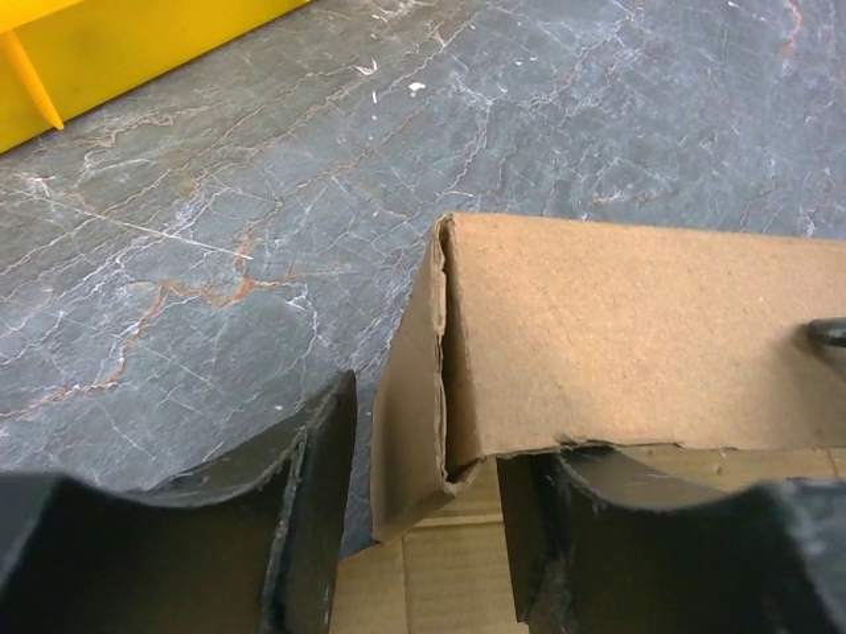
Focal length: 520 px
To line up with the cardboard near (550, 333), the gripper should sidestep right.
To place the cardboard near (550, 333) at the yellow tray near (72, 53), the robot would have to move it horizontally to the left in the image.
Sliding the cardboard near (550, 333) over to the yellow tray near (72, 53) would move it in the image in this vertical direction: up.
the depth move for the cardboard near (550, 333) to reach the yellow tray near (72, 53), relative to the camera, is farther
